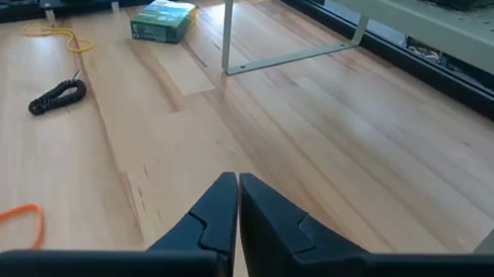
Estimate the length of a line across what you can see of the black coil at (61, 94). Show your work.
Real size ≈ 6.3 cm
Opposite edges: (28, 106), (86, 86)
Apparent size = sqrt((86 - 28)^2 + (106 - 86)^2) = 61 px
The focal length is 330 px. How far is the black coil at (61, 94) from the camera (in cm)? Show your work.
Depth = focal length * real size / apparent size = 330 * 6.3 / 61 = 34.1 cm
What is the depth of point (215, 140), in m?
0.324
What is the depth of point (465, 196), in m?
0.278
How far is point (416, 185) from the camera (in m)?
0.285
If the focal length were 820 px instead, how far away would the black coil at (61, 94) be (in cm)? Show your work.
Depth = focal length * real size / apparent size = 820 * 6.3 / 61 = 84.7 cm
